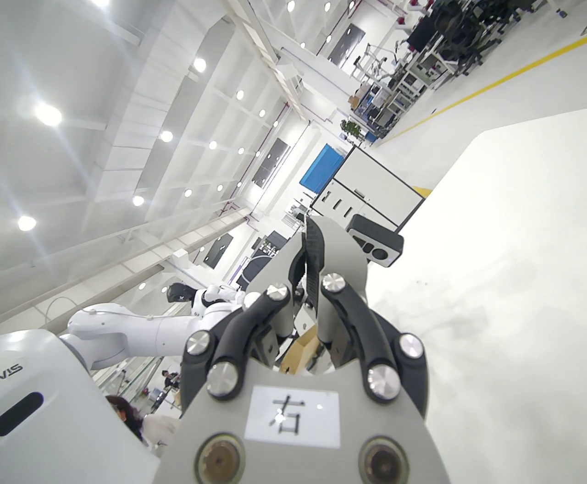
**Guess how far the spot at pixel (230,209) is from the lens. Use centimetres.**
647.6 centimetres.

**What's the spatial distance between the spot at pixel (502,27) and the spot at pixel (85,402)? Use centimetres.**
511.2 centimetres.

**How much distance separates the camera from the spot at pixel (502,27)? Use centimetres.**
267.4 centimetres.

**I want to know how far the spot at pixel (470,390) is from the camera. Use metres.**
0.206 metres.

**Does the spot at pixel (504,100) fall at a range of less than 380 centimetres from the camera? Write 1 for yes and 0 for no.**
1

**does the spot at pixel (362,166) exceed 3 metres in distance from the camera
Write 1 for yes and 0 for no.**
0

